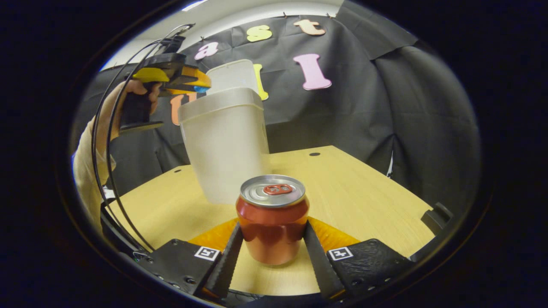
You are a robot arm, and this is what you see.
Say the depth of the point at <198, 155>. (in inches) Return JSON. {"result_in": 11.2}
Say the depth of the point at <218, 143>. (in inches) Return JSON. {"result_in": 10.7}
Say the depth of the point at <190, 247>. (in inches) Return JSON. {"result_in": 2.4}
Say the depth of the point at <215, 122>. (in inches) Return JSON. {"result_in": 10.1}
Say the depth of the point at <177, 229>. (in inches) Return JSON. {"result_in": 8.1}
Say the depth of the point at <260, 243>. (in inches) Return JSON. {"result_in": 3.9}
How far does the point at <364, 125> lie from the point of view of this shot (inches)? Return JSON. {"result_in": 25.4}
